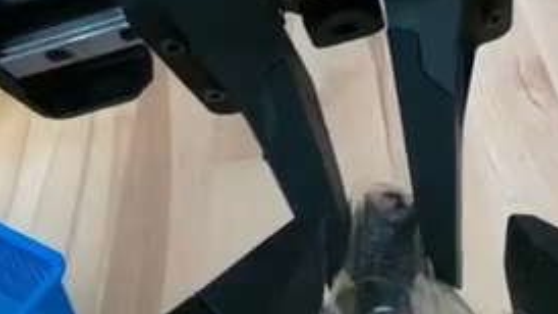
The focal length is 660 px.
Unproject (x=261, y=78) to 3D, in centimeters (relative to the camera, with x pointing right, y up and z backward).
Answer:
(-0.3, 1.7, -14.0)

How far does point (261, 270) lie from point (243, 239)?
233 millimetres

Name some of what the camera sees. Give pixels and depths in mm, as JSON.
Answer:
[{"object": "wrapped dark razor", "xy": [379, 296], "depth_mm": 107}]

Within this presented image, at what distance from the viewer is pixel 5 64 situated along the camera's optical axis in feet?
0.57

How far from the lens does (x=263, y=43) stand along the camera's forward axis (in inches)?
5.49

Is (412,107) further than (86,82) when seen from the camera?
No

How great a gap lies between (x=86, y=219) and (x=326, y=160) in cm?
23.6

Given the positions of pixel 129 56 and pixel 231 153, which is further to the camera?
pixel 231 153

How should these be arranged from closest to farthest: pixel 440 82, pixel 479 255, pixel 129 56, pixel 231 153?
pixel 440 82 < pixel 129 56 < pixel 479 255 < pixel 231 153

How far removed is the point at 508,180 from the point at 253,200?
0.12m

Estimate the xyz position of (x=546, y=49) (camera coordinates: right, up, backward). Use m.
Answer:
(0.151, 0.060, -0.354)

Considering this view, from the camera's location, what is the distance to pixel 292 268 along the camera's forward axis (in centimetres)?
8.6

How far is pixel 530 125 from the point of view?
0.32 meters

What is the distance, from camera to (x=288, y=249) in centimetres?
9.3

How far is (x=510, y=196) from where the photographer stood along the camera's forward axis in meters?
0.30

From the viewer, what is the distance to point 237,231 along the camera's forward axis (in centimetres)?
32.1

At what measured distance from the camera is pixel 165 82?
1.316 feet
